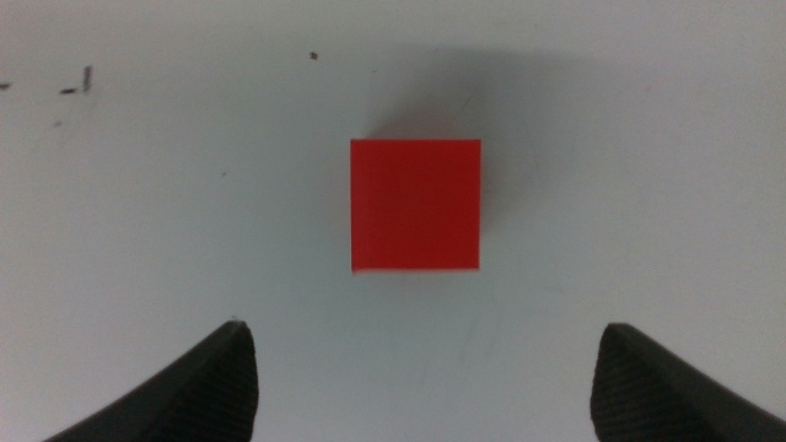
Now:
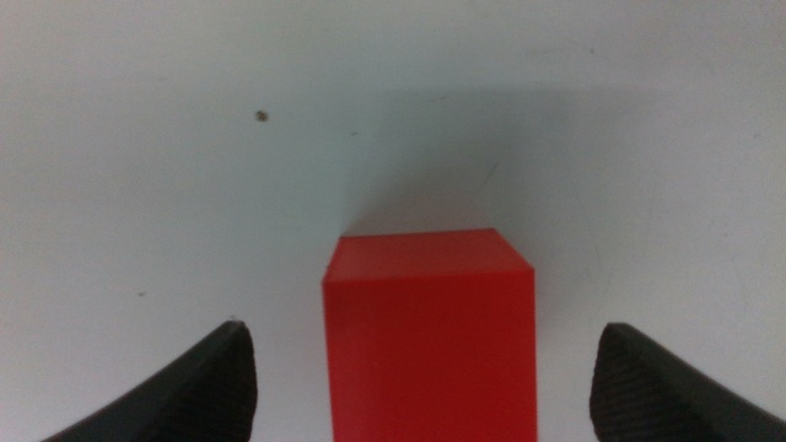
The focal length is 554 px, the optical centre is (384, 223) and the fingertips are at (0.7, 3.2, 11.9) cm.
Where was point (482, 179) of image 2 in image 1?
[458, 109]
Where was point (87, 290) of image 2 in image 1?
[188, 169]
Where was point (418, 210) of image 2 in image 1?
[414, 128]
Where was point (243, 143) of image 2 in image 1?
[300, 74]
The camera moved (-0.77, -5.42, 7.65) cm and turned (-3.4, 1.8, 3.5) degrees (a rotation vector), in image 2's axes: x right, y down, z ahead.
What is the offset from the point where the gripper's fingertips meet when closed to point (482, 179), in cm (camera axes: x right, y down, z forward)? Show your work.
Same point in image 1: (458, 109)
Lens distortion: small
With the camera's turn undone = (458, 109) rotated by (3.4, -1.8, -3.5) degrees = (433, 71)
Shift in y = 71 - 179 = -108 px
Pixels from centre = 71 - 223 = -152 px
Depth = (focal length × move down - pixels from centre × move ahead) / shift = (554 × (-5.42) - (-152) × 7.65) / (-108) = (-3002.68 - (-1162.8)) / (-108) = -1839.88 / (-108) = 17.0 cm
Right of the camera = (x - centre x) × depth / focal length = (482 - 384) × 17.0 / 554 = 3.0 cm
Down from the camera = (y - centre y) × depth / focal length = (179 - 223) × 17.0 / 554 = -1.4 cm
From the fingertips = (right, down, depth) - fingertips = (3.0, -1.4, 17.0) - (0.7, 3.2, 11.9) = (2.3, -4.6, 5.1) cm
Would the fingertips close on that exact spot? no
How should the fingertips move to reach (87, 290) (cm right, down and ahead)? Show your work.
Same point in image 1: (188, 169)
Lens distortion: small
With the camera's turn undone = (188, 169) rotated by (3.4, -1.8, -3.5) degrees = (163, 148)
Shift in y = 148 - 290 = -142 px
Pixels from centre = 148 - 223 = -75 px
Depth = (focal length × move down - pixels from centre × move ahead) / shift = (554 × (-5.42) - (-75) × 7.65) / (-142) = (-3002.68 - (-573.75)) / (-142) = -2428.93 / (-142) = 17.1 cm
Right of the camera = (x - centre x) × depth / focal length = (87 - 384) × 17.1 / 554 = -9.2 cm
Down from the camera = (y - centre y) × depth / focal length = (290 - 223) × 17.1 / 554 = 2.1 cm
From the fingertips = (right, down, depth) - fingertips = (-9.2, 2.1, 17.1) - (0.7, 3.2, 11.9) = (-9.9, -1.1, 5.2) cm
Would the fingertips close on that exact spot? no
